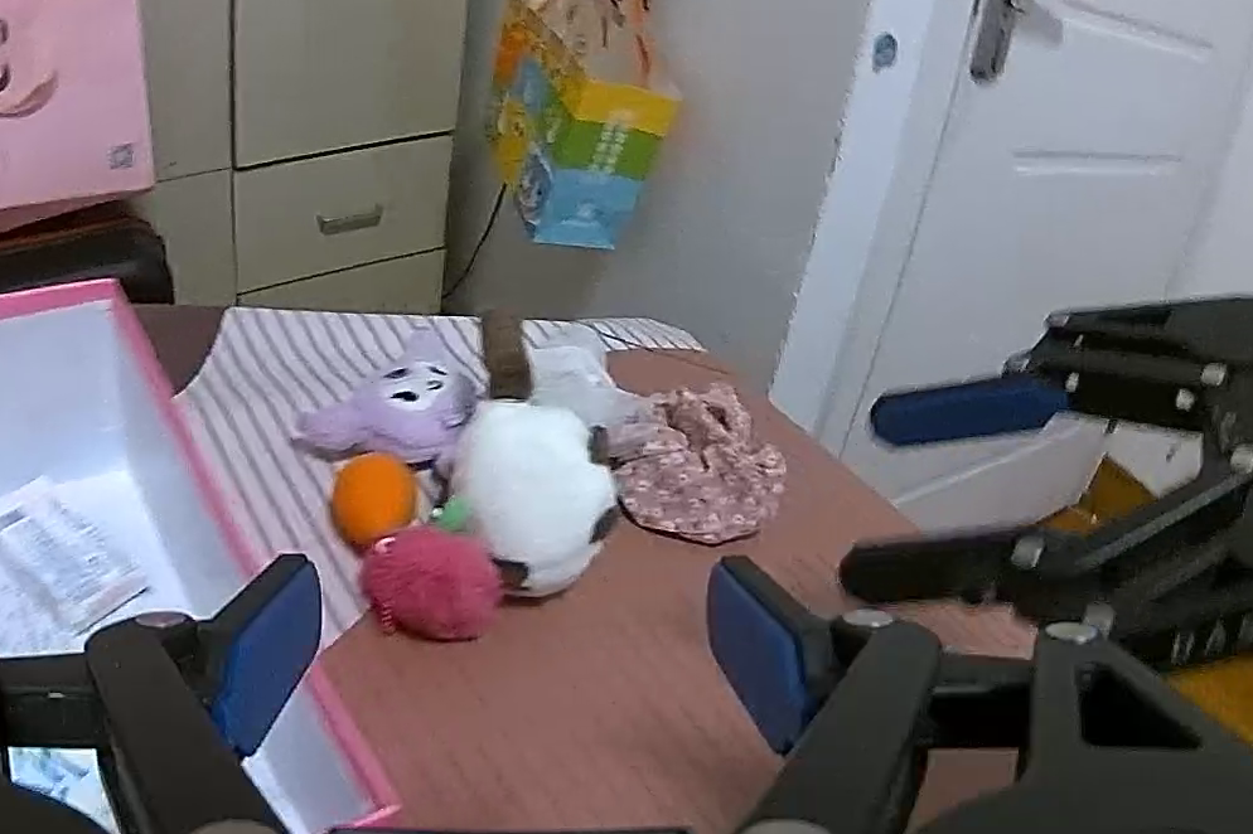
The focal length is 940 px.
**will need to grip the fuzzy pink ball located at <433, 586>, how wide is it
Reply in plain English.**
For the fuzzy pink ball located at <433, 586>, the width is 59 millimetres.

**I'd like to know which is nearer the camera: the white door located at <1087, 18> or the floral cloth located at <701, 473>. Reply in plain English.**
Between the white door located at <1087, 18> and the floral cloth located at <701, 473>, the one more in the foreground is the floral cloth.

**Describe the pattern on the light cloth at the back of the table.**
Stripes

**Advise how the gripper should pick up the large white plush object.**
Close the jaws gently around its soft body and lift slowly so the neighbouring items aren't dragged along.

**What is the Euclidean distance between the white plush located at <538, 505> and the colourful paper bag located at <575, 144>? Reply in plain English.**
Measured in 3D, the distance from the white plush located at <538, 505> to the colourful paper bag located at <575, 144> is 616 millimetres.

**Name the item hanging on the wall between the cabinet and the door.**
A colourful bag

**What's the camera's distance to the white plush located at <538, 505>? Reply in plain English.**
From the viewpoint of this photo, the white plush located at <538, 505> is 386 millimetres away.

